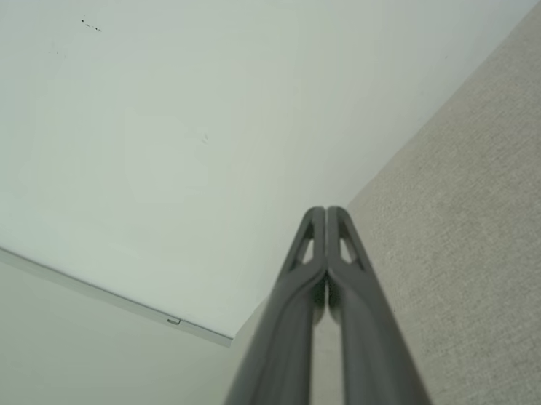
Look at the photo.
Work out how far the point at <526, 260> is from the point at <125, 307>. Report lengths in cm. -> 110.4 cm.
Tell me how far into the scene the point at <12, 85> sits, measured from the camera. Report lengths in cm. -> 74.4 cm.
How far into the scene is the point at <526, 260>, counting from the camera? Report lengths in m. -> 0.193 m.
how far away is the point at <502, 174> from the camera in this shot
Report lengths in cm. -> 24.3 cm.
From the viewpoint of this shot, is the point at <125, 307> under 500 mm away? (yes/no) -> No.
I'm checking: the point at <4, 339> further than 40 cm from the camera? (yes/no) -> Yes.
